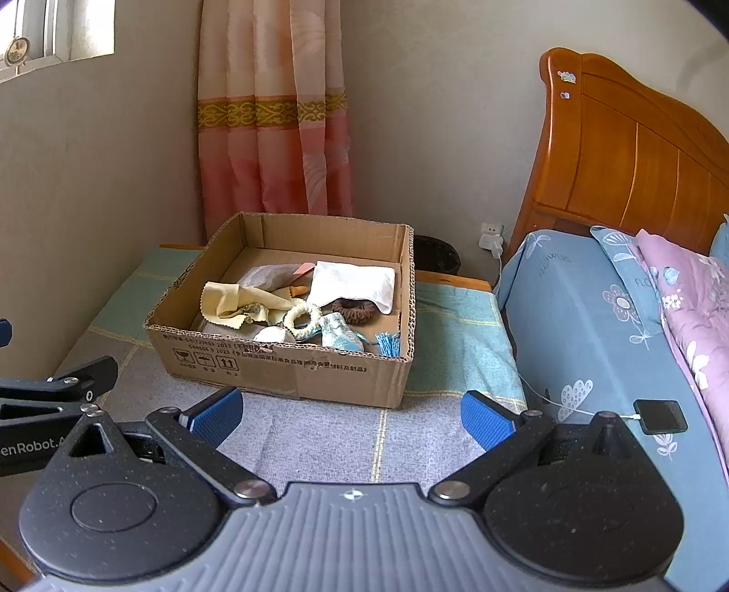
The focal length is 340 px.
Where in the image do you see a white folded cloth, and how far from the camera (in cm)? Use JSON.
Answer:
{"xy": [353, 285], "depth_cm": 42.3}

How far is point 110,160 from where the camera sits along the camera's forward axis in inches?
14.96

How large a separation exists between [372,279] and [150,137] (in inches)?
18.75

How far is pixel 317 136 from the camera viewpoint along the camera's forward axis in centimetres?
67.2

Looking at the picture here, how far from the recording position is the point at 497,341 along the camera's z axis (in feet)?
1.321

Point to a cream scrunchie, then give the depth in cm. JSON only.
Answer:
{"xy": [303, 321], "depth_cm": 37.8}

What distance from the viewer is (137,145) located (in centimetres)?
43.7

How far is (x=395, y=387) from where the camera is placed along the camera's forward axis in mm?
292

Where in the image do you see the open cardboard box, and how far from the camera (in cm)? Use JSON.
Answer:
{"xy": [292, 371], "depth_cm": 29.2}

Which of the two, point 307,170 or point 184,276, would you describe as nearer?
point 184,276

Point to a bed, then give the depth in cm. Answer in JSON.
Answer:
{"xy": [588, 328], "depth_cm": 61.4}

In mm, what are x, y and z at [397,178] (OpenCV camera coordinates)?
(140, -449, 1062)

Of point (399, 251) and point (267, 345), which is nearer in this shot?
point (267, 345)

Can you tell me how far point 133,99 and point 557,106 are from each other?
3.415ft

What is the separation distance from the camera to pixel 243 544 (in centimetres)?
4.1

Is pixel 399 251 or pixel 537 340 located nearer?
pixel 399 251

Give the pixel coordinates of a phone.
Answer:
(661, 417)

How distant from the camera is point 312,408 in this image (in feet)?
1.041

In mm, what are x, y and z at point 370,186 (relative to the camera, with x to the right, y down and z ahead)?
(52, -426, 1085)

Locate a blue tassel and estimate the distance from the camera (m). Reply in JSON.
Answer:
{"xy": [387, 344], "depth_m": 0.356}

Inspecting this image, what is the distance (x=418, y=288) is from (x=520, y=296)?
2.111ft

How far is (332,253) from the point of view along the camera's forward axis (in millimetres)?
488

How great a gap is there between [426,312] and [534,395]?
1.801 ft
